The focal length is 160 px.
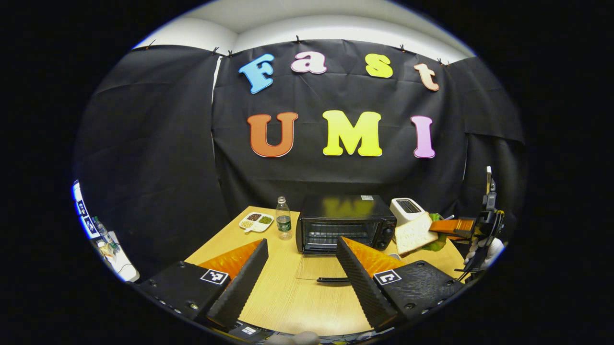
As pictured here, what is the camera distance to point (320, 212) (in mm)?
497

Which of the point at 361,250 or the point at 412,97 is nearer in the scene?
the point at 361,250

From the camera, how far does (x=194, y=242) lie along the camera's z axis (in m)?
0.716

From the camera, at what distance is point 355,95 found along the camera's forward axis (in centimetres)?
74.1

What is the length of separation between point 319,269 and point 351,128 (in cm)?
78.8

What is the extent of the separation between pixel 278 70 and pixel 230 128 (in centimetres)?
54.0

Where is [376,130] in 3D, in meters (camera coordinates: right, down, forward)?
(0.408, -0.303, 0.774)

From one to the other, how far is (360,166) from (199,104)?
3.581 ft

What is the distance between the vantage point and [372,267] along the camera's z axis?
0.084 metres

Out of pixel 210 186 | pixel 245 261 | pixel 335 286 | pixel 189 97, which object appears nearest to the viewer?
pixel 245 261

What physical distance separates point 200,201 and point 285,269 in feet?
2.389

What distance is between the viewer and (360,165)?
82.4 centimetres

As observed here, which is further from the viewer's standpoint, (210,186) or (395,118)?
(210,186)

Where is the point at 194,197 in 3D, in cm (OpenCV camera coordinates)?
(-68.6, 14.6, 76.2)

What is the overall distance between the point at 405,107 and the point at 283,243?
105.7cm

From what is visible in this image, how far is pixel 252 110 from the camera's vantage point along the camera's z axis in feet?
2.735

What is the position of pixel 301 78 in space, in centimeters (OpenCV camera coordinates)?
(-1.9, -67.1, 74.9)

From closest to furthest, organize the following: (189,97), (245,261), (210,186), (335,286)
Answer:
(245,261)
(335,286)
(189,97)
(210,186)

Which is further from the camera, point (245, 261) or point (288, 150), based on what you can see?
point (288, 150)

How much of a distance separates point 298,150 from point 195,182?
679 millimetres

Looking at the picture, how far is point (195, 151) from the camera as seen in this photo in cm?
74.9

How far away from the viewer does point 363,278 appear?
0.244 ft

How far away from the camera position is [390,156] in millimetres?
783
